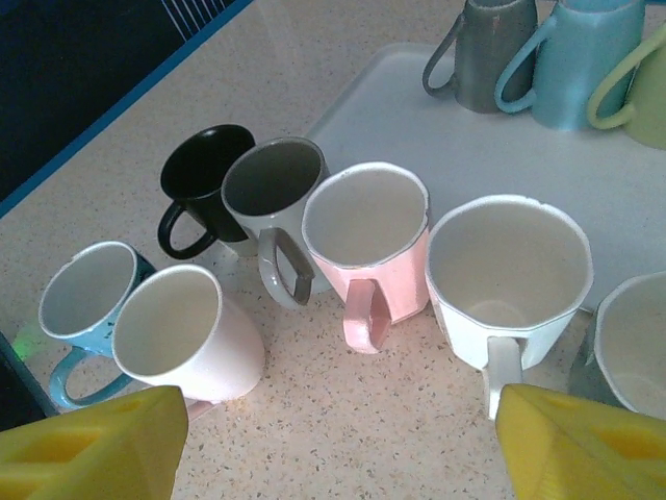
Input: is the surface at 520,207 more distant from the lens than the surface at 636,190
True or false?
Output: False.
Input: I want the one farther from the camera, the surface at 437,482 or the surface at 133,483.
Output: surface at 437,482
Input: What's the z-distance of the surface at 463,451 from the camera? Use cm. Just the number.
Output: 26.7
